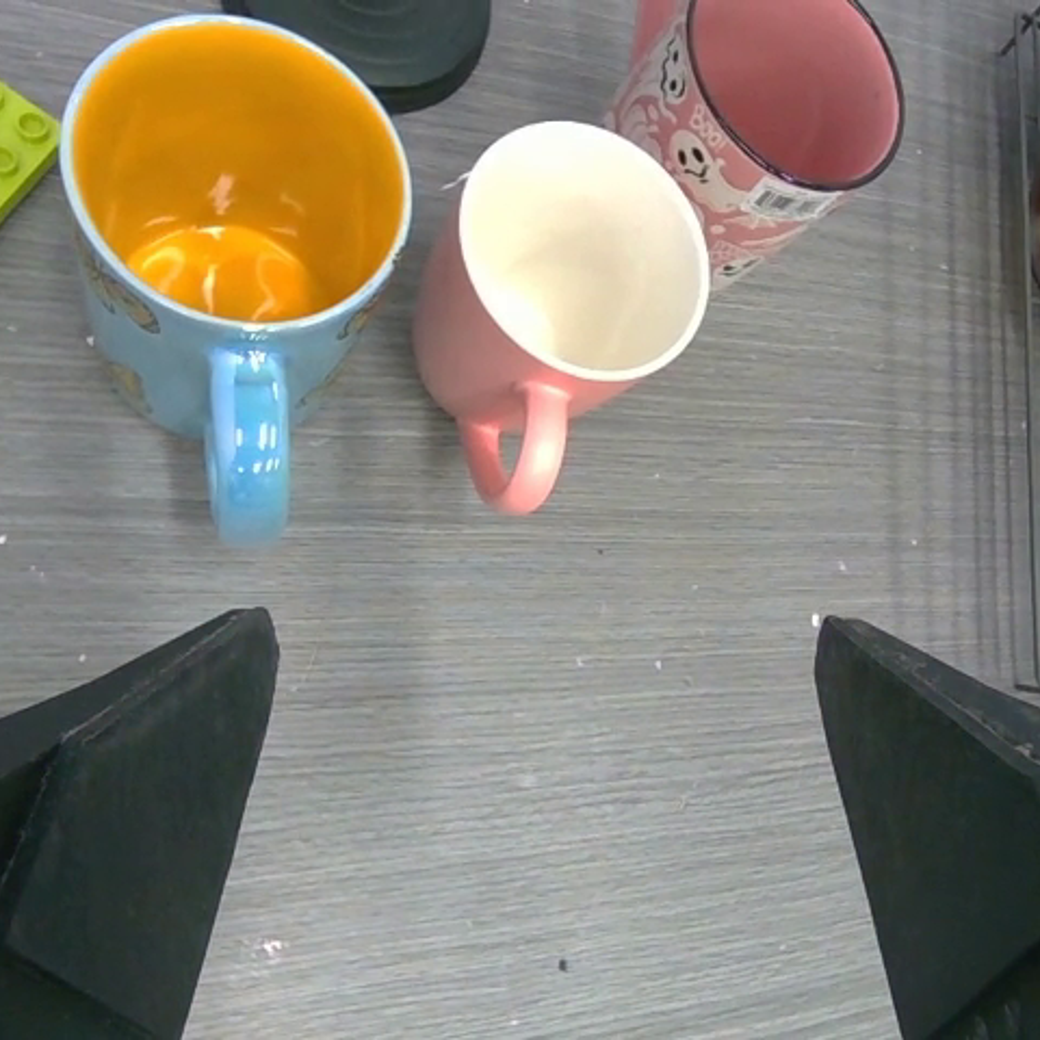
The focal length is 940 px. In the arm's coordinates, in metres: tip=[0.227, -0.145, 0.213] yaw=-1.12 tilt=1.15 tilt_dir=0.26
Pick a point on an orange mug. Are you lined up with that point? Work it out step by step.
Orange mug: at (232, 241)
Spot straight below the gripper: (324, 700)
Gap right in the image ≈ -0.044 m
Gap up in the image ≈ 0.158 m
Image right, in the arm's axes = (cos(yaw), sin(yaw)) = (cos(-1.12), sin(-1.12)) = (0.436, -0.900)
Image up, in the arm's axes = (-sin(yaw), cos(yaw)) = (0.900, 0.436)
Move = gap right · image right + gap up · image up = -0.044 · (0.436, -0.900) + 0.158 · (0.900, 0.436) = (0.123, 0.108) m
Target = tip + move = (0.227, -0.145) + (0.123, 0.108) = (0.350, -0.037) m
Distance to move = √(0.123² + 0.108²) = 0.164 m
Lined up (within 0.02 m)? 0.164 ≥ 0.02, so no
